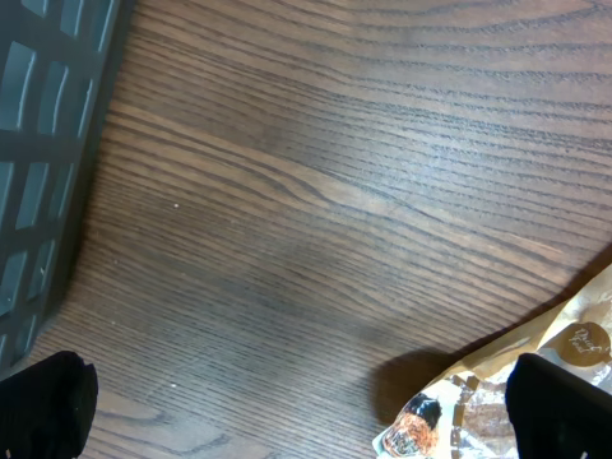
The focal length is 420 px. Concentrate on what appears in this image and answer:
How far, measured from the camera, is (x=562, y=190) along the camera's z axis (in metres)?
0.22

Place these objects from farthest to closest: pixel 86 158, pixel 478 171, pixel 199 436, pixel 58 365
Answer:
1. pixel 199 436
2. pixel 478 171
3. pixel 86 158
4. pixel 58 365

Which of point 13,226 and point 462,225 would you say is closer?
point 13,226

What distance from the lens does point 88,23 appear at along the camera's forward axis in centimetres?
15.4

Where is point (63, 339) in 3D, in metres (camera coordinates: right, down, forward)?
(-0.143, 0.065, 0.236)

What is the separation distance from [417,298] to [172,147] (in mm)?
157

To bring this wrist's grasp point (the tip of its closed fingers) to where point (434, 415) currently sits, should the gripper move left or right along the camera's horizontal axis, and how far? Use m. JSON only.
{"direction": "right", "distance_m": 0.068}

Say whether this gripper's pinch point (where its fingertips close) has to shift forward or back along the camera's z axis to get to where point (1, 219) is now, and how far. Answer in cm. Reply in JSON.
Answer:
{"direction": "forward", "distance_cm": 3.9}

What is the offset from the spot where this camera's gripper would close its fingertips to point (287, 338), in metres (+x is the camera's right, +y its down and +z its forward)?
(-0.005, 0.028, 0.139)

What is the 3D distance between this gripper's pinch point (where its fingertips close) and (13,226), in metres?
0.12

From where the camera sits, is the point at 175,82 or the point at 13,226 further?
the point at 175,82

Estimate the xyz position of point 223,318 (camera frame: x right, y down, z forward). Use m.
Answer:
(-0.047, 0.050, 0.233)

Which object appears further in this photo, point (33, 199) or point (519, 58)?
point (519, 58)

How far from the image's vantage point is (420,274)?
0.23 meters

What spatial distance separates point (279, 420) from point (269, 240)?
106 mm

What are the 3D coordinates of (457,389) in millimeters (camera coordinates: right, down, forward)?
(71, 76, 198)

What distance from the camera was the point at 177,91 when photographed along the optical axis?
0.22 meters

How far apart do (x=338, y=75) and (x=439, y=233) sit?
9.9 cm

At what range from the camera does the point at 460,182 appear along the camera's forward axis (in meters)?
0.22

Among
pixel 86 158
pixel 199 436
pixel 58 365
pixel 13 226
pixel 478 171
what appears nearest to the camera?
pixel 58 365

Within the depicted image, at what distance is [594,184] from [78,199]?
0.884 ft

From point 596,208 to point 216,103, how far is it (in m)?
0.21

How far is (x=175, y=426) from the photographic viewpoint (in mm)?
241

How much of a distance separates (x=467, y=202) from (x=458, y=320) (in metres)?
0.07

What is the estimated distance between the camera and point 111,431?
9.55 inches

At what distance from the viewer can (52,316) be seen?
233 mm

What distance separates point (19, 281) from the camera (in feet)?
0.52
